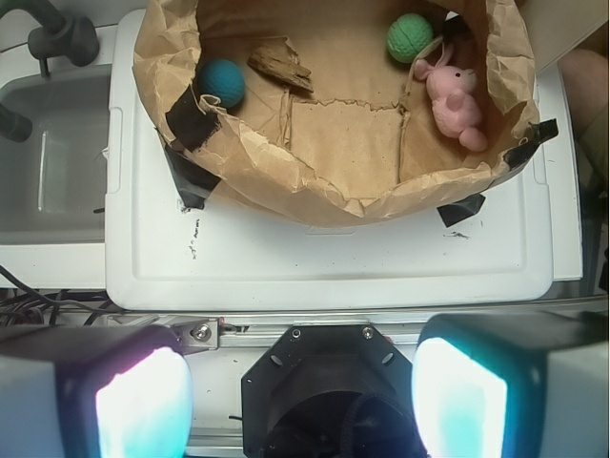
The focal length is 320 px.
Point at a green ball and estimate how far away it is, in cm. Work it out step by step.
Location: (410, 33)
Edges: (391, 55), (424, 19)
Span in the image = √((424 - 391)² + (55 - 19)²) = 49 px
Physical span ≈ 3.8 cm
Distance = focal length · physical span / span in the image = 320 · 3.8 / 49 = 24.8 cm
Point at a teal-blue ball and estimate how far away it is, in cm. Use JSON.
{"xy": [221, 78], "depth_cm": 26.6}
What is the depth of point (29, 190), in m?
0.317
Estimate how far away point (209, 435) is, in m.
0.281
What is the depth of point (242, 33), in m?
0.293
